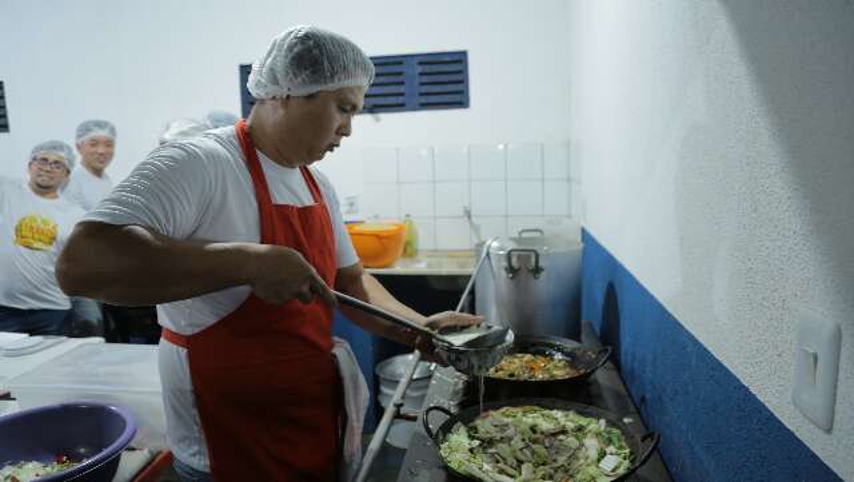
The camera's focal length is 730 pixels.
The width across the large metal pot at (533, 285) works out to 0.4 m.
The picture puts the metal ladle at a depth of 2.0 m.
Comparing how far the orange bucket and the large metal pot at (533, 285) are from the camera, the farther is the orange bucket.
